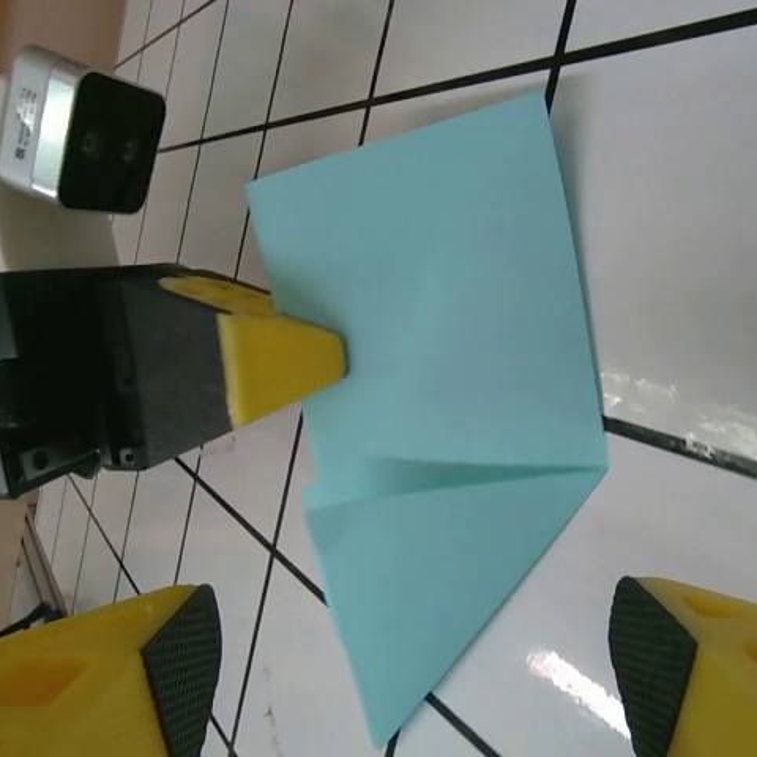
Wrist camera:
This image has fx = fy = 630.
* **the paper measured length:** 145 mm
